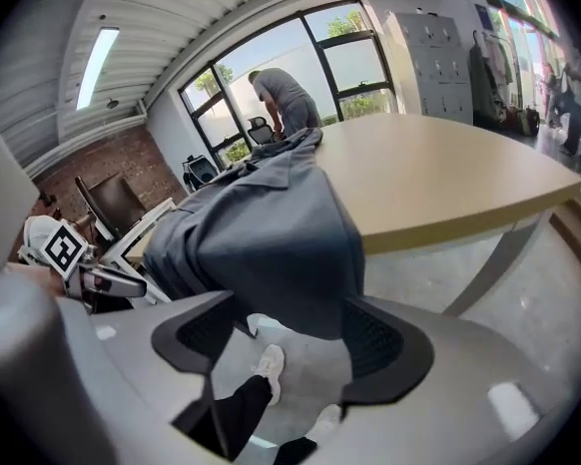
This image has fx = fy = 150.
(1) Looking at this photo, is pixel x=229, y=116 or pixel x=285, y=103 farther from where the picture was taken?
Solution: Pixel x=229, y=116
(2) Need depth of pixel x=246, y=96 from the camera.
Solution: 1.90m
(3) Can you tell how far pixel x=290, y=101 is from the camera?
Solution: 1.10m
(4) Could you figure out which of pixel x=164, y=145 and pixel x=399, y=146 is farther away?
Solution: Pixel x=164, y=145
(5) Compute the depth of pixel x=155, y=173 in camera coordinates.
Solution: 2.42m
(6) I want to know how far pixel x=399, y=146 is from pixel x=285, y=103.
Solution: 1.42m
